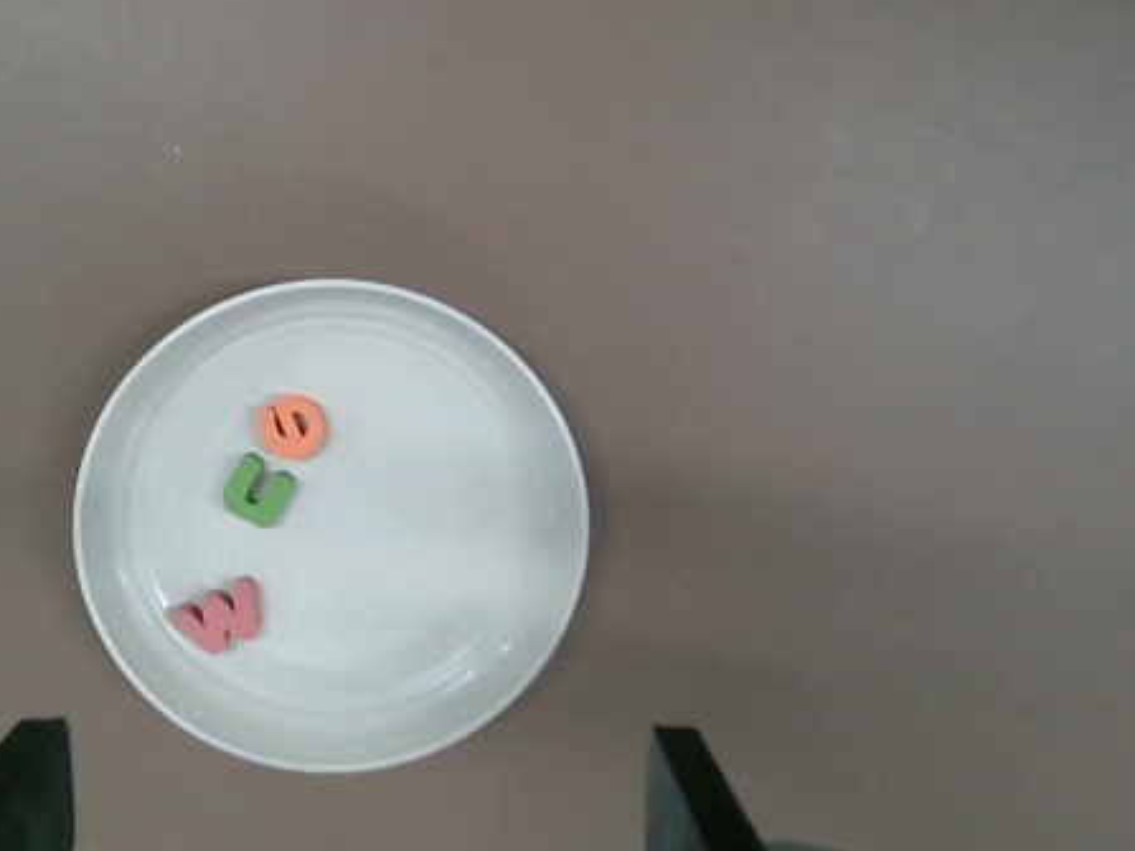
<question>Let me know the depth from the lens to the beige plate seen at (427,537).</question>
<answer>16 in.</answer>
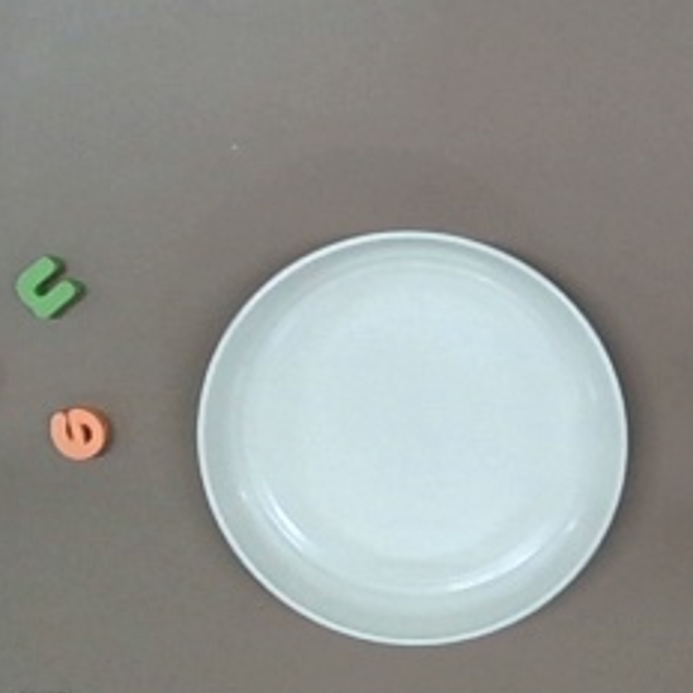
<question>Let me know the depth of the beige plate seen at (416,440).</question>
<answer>22 in.</answer>
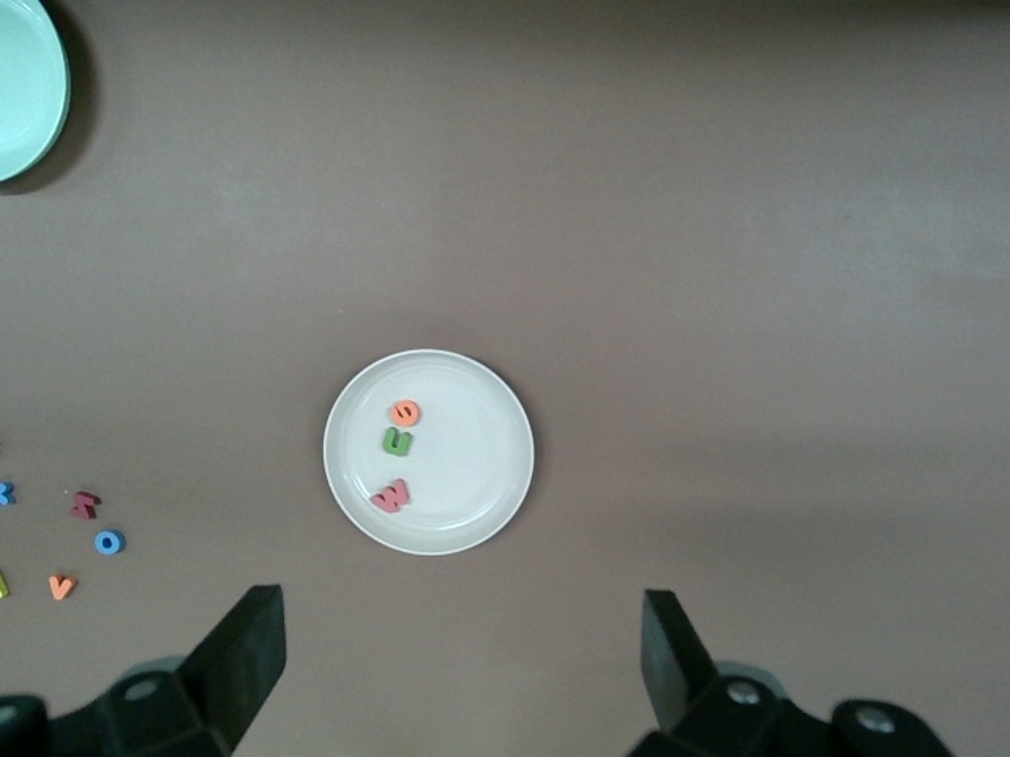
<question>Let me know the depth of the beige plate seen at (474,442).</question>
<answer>23 in.</answer>
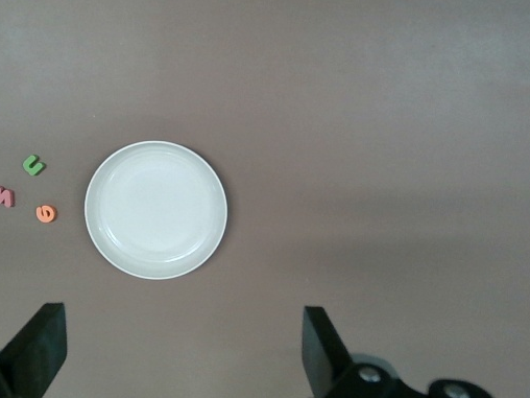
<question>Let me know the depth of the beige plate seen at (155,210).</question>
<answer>23 in.</answer>
